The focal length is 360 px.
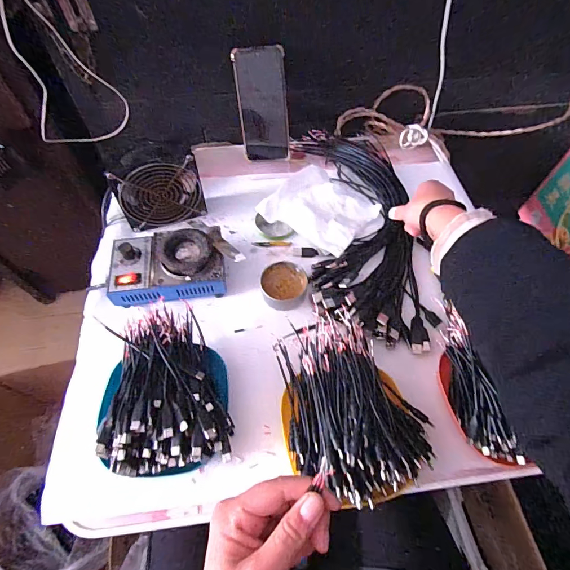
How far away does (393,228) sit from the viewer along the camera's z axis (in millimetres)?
555

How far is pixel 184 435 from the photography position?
347mm

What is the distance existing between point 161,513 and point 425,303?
15.88 inches

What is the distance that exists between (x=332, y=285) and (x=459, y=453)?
24.3cm

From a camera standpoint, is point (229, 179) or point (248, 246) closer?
point (248, 246)

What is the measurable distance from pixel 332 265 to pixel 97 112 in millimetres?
467

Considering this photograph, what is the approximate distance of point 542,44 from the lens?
0.606m

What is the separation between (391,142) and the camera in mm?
651

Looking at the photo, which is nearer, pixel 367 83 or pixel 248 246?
pixel 248 246

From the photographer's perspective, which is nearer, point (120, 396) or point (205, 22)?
point (120, 396)

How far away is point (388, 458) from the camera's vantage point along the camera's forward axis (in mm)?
330

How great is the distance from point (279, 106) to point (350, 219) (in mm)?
218

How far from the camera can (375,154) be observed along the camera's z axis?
63.1 cm

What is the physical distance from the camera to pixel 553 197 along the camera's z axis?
835mm

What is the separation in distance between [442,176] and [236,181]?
0.372 meters

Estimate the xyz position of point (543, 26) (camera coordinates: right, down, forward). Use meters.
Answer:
(0.428, -0.428, 0.590)

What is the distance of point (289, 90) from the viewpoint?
65.6 cm

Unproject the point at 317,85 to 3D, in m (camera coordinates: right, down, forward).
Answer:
(0.059, -0.367, 0.656)

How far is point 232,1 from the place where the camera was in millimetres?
559

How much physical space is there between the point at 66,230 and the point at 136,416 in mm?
993

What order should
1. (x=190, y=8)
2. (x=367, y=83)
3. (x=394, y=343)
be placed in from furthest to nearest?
(x=367, y=83), (x=190, y=8), (x=394, y=343)

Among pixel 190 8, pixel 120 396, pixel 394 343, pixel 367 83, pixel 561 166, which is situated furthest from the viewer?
pixel 561 166

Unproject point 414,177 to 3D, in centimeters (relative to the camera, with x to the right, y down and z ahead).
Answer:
(23.3, -19.3, 63.9)
